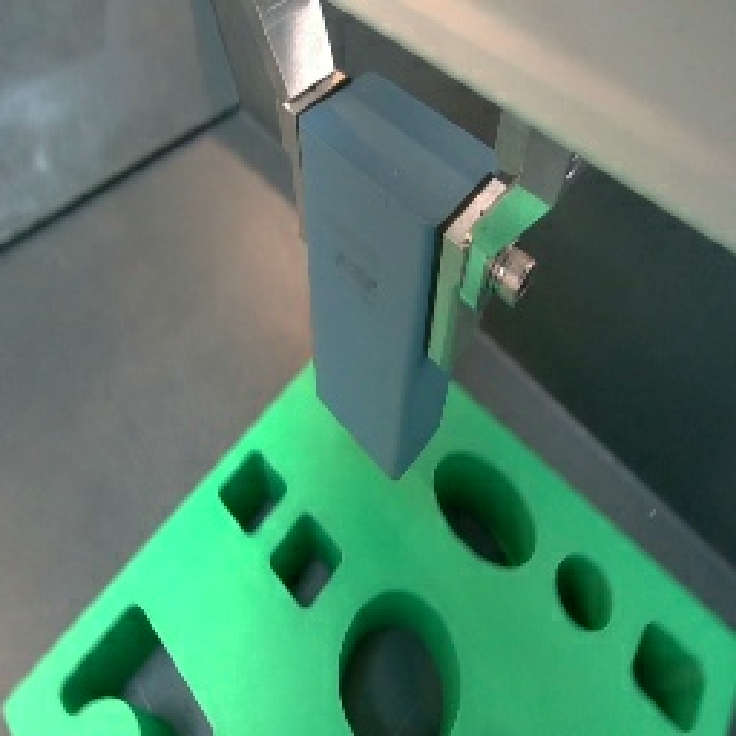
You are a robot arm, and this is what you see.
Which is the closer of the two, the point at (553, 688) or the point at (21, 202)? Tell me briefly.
The point at (553, 688), it seems.
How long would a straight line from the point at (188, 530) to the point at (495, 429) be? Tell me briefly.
My estimate is 16.6 cm.
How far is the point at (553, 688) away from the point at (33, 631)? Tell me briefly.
They're about 27.0 cm apart.
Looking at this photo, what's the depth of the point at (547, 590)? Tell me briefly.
20.9 cm or so.
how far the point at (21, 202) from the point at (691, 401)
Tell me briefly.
Just about 51.6 cm.
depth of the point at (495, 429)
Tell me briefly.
Maybe 24.8 cm.
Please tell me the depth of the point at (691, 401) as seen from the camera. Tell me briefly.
That's 25.2 cm.
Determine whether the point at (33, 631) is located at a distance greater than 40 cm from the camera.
Nope.
